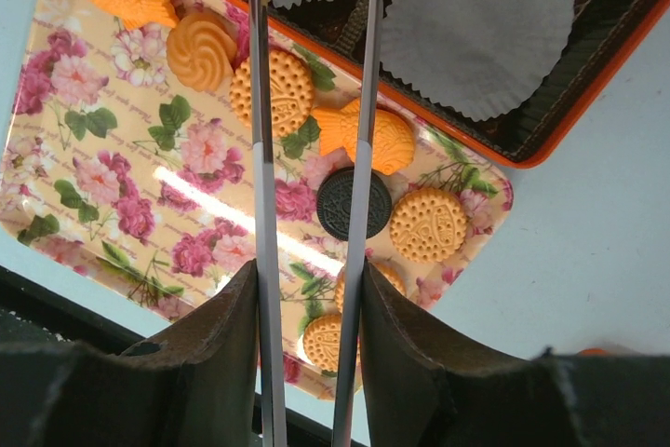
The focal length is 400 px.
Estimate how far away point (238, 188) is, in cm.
26.2
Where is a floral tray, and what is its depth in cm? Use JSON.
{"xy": [124, 196], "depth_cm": 27.5}
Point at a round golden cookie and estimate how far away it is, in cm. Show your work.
Pixel: (428, 225)
Opposite edges: (389, 225), (466, 225)
Apparent size = 466 - 389 = 77 px
Real size: about 4.7 cm
Distance from the camera = focal length * real size / apparent size = 400 * 4.7 / 77 = 24.4 cm
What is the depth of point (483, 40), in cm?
21.2
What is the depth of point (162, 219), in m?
0.278
